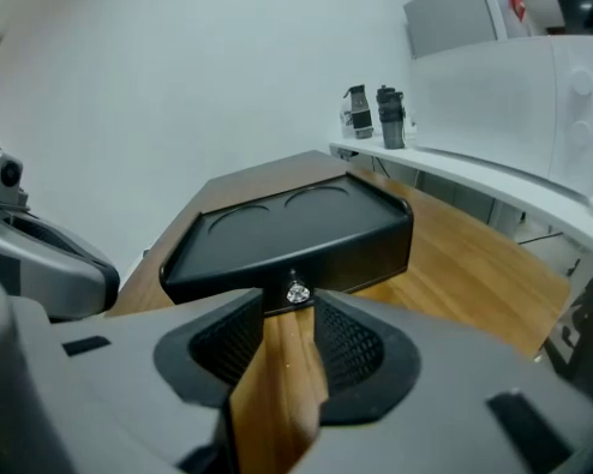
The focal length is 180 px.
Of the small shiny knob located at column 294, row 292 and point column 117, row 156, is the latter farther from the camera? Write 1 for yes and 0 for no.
1
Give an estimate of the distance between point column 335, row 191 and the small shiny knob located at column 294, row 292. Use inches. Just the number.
5.5
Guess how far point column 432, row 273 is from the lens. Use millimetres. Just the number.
178
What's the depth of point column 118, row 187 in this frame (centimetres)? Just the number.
74.6
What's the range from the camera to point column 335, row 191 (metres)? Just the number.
0.231
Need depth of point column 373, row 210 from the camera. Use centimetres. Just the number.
17.5
